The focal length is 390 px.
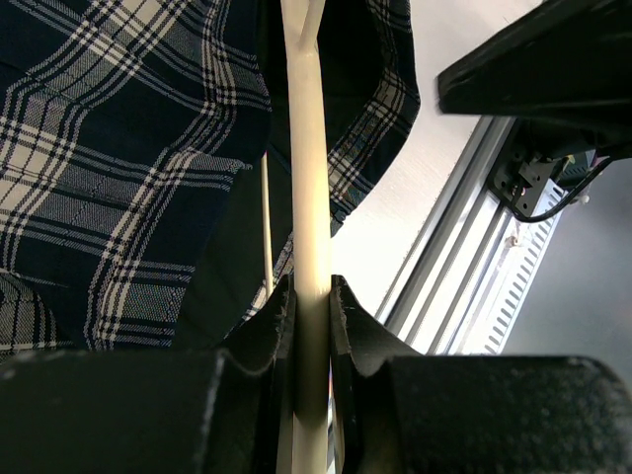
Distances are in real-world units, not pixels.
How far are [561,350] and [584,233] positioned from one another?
0.149 m

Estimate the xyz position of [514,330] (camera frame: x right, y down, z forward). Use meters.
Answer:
(0.224, 0.105, 0.422)

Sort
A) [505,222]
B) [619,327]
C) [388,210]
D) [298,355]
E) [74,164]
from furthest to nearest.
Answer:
[619,327] > [505,222] > [388,210] > [74,164] > [298,355]

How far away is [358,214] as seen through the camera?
13.82 inches

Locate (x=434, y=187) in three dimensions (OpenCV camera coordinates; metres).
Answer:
(0.122, -0.051, 0.391)

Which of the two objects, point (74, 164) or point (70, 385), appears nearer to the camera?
point (70, 385)

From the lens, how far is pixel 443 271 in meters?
0.391

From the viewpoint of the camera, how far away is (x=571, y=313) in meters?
0.462

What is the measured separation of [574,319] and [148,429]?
1.817ft

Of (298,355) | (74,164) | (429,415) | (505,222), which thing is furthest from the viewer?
(505,222)

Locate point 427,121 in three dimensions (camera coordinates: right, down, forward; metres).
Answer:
(0.114, -0.117, 0.388)

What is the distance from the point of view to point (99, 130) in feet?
0.683

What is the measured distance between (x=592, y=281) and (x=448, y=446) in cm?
56.8

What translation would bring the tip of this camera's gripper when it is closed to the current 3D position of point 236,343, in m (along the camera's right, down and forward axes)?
(-0.015, 0.005, -0.067)

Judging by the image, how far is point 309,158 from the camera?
13.3cm

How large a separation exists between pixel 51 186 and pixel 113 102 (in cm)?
5.8

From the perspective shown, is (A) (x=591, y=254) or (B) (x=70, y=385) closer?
(B) (x=70, y=385)

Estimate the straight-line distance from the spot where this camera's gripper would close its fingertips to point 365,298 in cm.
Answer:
21.3

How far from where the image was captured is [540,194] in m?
0.437

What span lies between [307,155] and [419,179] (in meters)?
0.273

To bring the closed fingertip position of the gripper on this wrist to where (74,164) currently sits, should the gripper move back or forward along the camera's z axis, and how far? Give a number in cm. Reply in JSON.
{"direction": "forward", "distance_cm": 5.2}

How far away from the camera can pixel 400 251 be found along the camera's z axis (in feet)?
1.216

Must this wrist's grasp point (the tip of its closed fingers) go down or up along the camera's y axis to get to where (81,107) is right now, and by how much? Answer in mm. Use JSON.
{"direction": "up", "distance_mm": 88}

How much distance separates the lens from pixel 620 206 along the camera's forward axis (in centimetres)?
51.2

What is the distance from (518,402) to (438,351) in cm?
38.1

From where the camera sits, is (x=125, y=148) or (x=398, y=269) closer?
(x=125, y=148)

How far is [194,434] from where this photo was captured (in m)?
0.033
